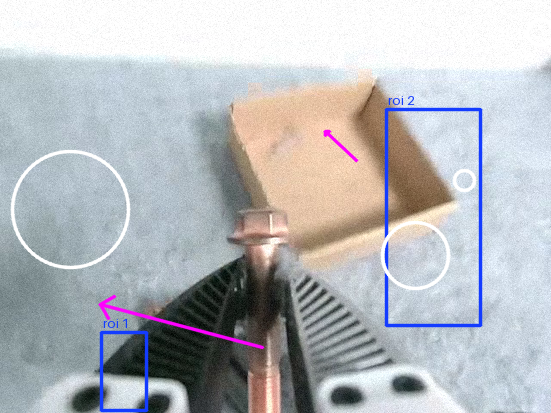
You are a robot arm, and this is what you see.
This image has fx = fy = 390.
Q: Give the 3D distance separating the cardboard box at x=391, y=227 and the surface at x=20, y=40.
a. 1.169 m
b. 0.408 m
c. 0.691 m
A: b
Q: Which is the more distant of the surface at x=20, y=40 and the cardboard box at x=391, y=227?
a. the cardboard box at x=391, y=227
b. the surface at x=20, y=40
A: b
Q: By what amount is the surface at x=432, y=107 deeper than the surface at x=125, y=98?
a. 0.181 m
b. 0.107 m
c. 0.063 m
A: c
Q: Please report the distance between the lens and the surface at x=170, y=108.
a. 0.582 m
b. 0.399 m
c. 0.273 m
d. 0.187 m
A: b
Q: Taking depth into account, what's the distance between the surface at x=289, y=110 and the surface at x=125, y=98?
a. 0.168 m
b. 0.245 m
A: a
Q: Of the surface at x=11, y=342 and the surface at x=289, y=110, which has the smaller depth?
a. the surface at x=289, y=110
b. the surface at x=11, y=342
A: b
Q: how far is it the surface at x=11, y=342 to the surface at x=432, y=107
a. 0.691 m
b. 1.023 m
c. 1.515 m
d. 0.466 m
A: d
